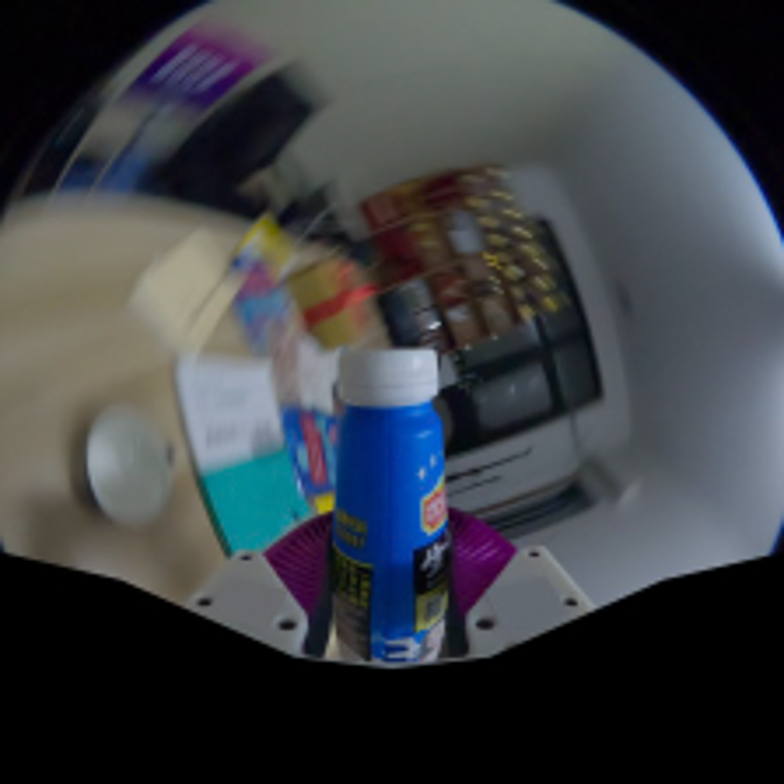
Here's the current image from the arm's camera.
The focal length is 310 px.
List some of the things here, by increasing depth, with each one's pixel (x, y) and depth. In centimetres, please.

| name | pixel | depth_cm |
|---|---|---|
| white and teal book | [253, 495] | 36.7 |
| blue snack package | [309, 435] | 55.4 |
| yellow and red package | [334, 299] | 65.9 |

